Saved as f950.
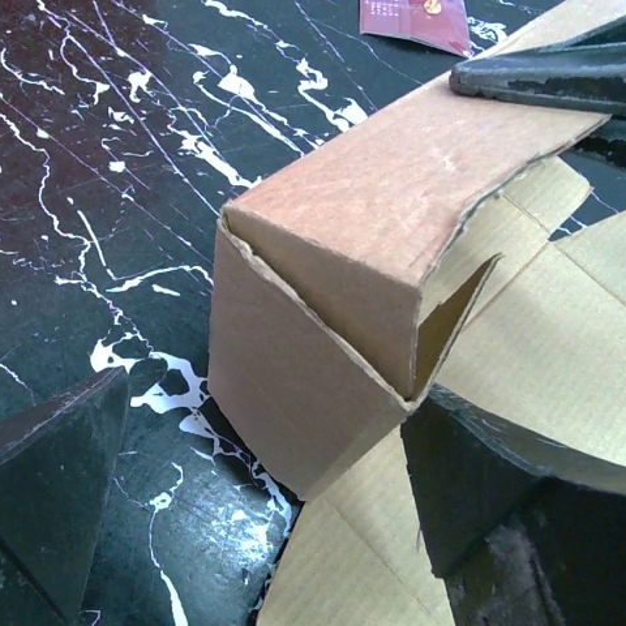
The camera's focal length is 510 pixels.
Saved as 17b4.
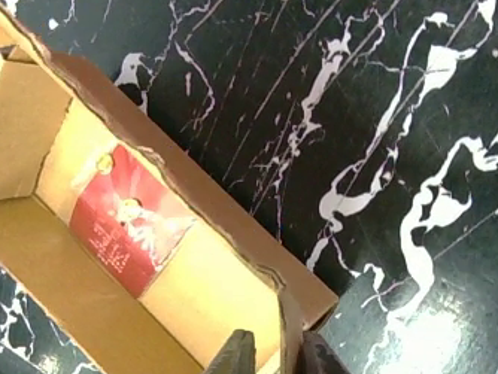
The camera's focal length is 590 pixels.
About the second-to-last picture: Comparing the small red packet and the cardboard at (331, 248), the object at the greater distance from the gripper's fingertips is the small red packet.
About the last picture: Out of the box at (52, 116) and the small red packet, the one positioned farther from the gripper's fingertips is the box.
